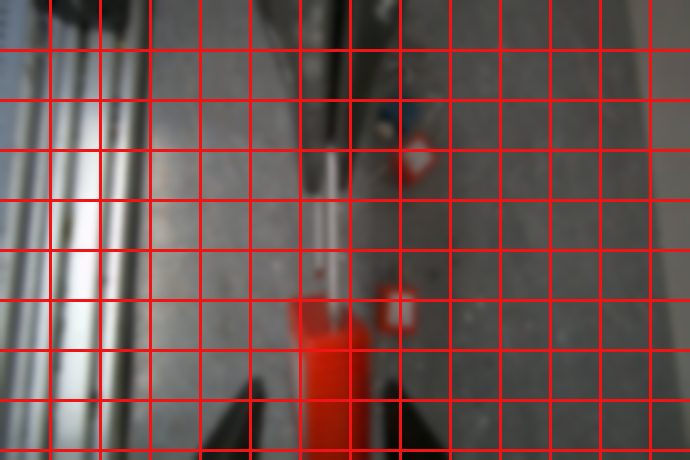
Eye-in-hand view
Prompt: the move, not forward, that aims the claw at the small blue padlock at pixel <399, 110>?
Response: Roughly 3.6 in to the right and 2.5 in up.

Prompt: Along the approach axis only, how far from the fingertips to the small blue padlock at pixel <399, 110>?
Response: 11.1 in.

